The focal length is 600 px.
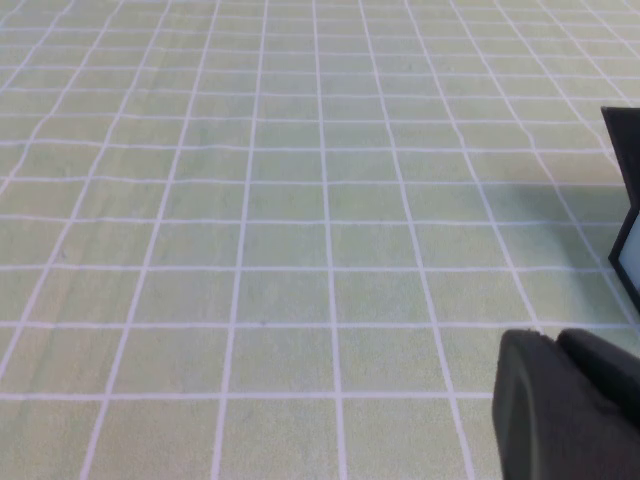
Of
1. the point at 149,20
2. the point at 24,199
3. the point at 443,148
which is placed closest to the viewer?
the point at 24,199

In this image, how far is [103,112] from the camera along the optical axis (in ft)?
1.459

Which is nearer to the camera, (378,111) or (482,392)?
(482,392)

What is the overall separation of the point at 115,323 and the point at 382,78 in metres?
0.315

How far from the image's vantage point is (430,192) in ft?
1.241

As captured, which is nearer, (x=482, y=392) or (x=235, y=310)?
(x=482, y=392)

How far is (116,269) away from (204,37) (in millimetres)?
314

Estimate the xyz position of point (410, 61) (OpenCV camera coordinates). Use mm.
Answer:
(82, -163, 527)

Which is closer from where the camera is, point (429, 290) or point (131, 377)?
point (131, 377)

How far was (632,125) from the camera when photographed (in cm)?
32.8

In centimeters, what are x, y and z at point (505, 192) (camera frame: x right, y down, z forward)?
(11.9, -3.6, 38.0)

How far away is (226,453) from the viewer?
0.238m

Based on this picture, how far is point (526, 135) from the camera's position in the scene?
1.428 ft

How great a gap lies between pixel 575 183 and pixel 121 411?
0.995 ft

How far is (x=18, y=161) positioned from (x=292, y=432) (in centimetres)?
26.9

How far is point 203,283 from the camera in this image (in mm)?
311

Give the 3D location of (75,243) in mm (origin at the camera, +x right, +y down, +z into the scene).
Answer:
(-132, -3, 333)

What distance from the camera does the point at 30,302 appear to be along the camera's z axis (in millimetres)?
298

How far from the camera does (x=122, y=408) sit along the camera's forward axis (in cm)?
25.3

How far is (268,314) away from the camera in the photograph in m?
0.295

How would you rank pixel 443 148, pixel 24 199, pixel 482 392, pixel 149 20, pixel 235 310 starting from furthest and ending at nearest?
pixel 149 20 > pixel 443 148 > pixel 24 199 > pixel 235 310 > pixel 482 392

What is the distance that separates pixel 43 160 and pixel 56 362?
0.176 m

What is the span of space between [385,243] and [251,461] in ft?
0.490
